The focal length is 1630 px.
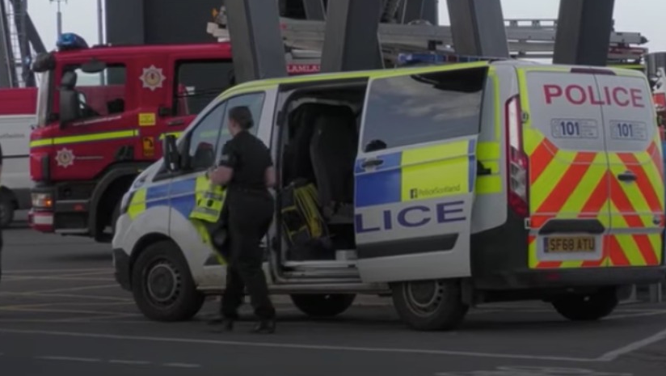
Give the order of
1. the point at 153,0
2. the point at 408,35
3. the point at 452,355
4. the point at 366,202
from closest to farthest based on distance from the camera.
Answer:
the point at 452,355 < the point at 366,202 < the point at 408,35 < the point at 153,0

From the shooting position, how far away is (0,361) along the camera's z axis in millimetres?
10303

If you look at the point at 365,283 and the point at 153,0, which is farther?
the point at 153,0

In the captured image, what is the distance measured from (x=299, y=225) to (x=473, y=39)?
389cm

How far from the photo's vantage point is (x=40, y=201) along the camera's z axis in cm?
2134

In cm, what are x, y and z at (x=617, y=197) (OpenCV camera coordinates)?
(211, 7, 1213)

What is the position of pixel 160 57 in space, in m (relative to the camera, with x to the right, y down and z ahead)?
(-2.24, -1.70, 21.10)

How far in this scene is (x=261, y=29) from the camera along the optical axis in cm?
1714

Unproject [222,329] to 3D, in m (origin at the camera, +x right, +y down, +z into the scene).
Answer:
(-0.86, 1.10, 12.69)

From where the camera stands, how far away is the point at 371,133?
12576mm

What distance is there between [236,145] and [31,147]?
9997 millimetres

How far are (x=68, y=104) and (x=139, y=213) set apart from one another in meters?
7.60

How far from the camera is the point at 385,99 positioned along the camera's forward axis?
1252 centimetres

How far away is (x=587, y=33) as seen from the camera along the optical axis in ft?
53.4

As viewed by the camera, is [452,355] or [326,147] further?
[326,147]

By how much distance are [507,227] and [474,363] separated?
180cm

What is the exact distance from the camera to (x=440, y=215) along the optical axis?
12.0m

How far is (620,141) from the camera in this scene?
39.9 ft

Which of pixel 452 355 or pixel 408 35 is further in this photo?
pixel 408 35

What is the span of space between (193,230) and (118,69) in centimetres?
818

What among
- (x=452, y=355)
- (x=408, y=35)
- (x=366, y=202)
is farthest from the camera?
(x=408, y=35)

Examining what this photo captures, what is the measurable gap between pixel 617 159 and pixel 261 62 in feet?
19.3

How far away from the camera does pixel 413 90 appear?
12.3m
